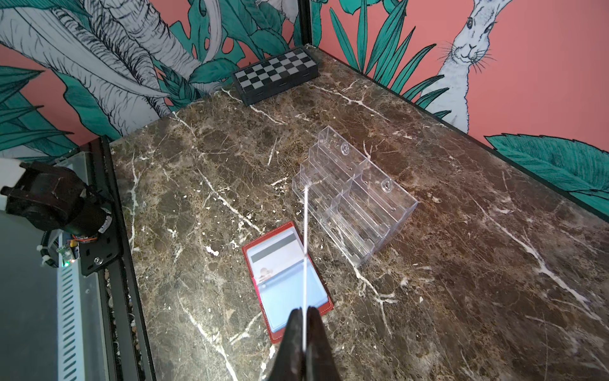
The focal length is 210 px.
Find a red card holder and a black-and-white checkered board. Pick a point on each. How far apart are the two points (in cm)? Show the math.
Red card holder: at (328, 306), depth ≈ 33.0 cm
Black-and-white checkered board: at (273, 69), depth ≈ 63.6 cm
Difference in the image plane ≈ 52.6 cm
Depth difference = 63.6 - 33.0 = 30.6 cm
Straight-line distance = √(difference in the image plane² + depth difference²) = √(52.6² + 30.6²) = 60.9 cm
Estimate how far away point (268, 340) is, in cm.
32.2
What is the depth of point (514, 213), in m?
0.38
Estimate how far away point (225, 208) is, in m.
0.45
